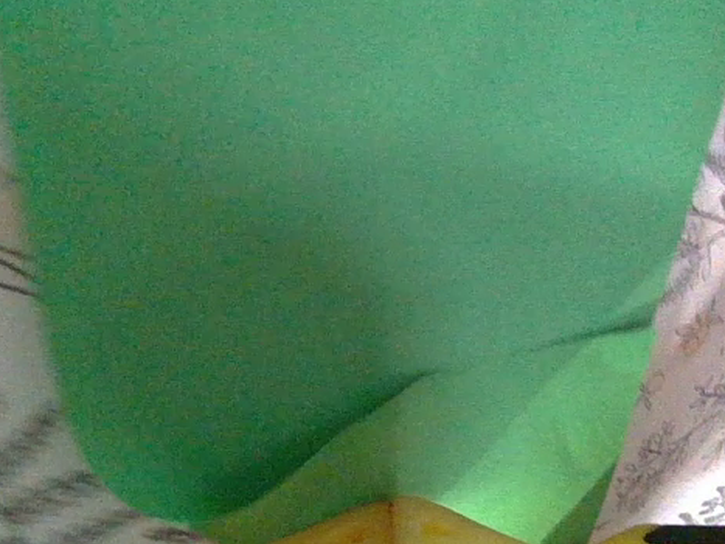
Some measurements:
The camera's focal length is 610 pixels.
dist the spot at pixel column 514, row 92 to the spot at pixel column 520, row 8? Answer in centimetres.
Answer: Straight line: 1 centimetre.
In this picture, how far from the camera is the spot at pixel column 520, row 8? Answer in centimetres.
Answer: That's 8 centimetres.
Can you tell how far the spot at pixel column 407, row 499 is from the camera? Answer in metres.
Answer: The camera is 0.09 metres from the spot at pixel column 407, row 499.
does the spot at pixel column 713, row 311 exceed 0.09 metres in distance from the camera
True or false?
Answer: true
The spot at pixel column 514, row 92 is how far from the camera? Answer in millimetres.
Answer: That's 79 millimetres.
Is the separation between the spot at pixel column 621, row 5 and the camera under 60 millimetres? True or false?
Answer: false
